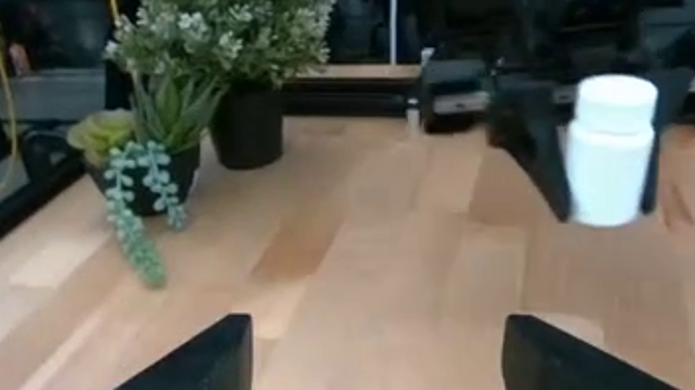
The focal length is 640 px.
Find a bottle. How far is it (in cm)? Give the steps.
Pixel: (608, 129)
Endpoints: (600, 227), (617, 75)
Span in pixels = sqrt((617 - 600)^2 + (227 - 75)^2) = 153 px
Real span: about 7.8 cm
Depth = focal length * real span / span in pixels = 640 * 7.8 / 153 = 32.6 cm
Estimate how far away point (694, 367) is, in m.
0.346
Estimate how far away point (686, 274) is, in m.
0.413
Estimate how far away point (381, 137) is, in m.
0.653
